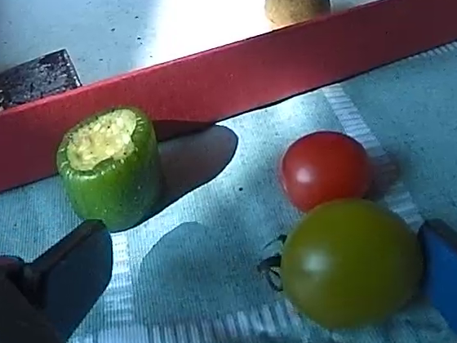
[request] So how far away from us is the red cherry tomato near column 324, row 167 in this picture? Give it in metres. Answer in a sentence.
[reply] The distance from the camera to the red cherry tomato near column 324, row 167 comes out to 0.178 m.
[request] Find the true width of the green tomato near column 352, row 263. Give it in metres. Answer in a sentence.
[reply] To grasp the green tomato near column 352, row 263, the gripper must open about 0.033 m.
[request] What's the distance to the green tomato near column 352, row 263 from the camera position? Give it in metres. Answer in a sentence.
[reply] From where the picture was taken, the green tomato near column 352, row 263 is about 0.138 m away.
